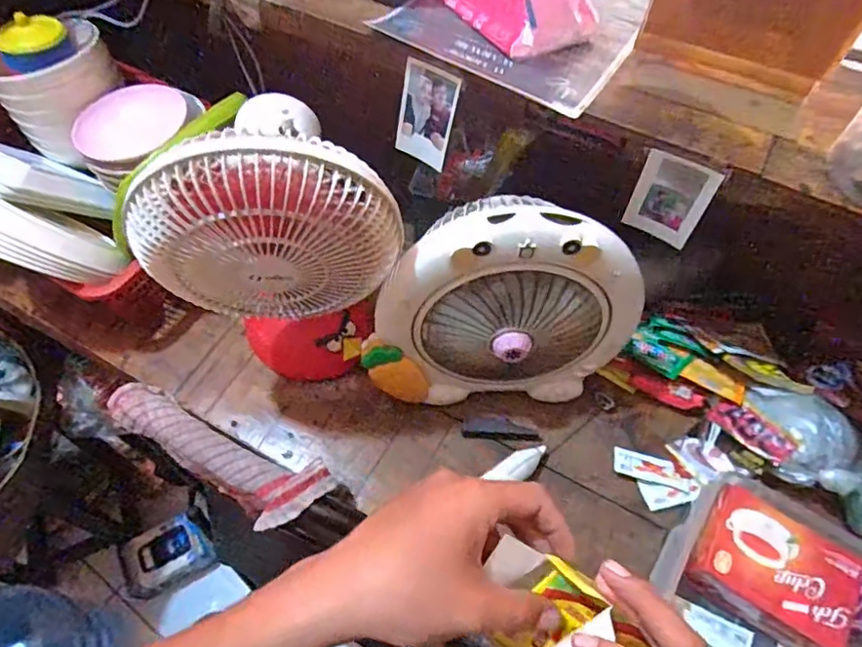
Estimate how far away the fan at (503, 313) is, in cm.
54.3
